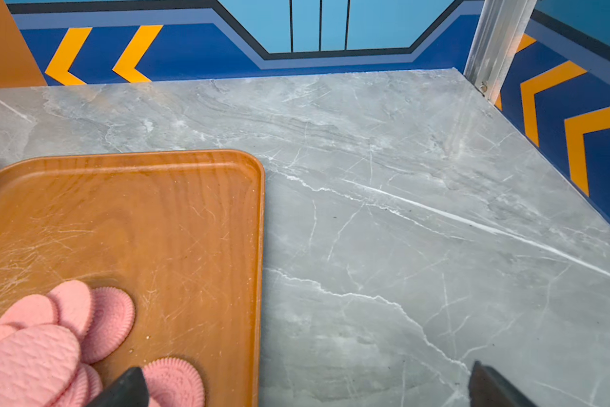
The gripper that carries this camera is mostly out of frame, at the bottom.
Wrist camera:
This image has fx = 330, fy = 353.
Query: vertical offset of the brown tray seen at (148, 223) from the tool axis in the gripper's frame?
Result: down 0.036 metres
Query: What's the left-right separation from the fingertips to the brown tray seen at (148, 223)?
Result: left 0.120 metres
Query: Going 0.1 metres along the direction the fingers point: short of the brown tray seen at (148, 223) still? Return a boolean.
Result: true
